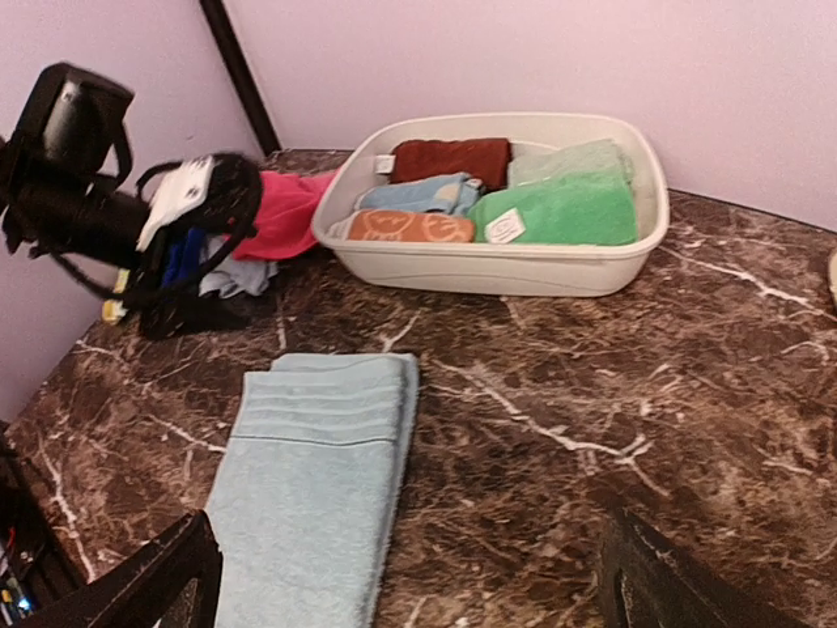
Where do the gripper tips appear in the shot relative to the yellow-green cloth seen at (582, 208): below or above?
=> below
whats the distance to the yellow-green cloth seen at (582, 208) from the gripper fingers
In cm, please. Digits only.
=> 34.6
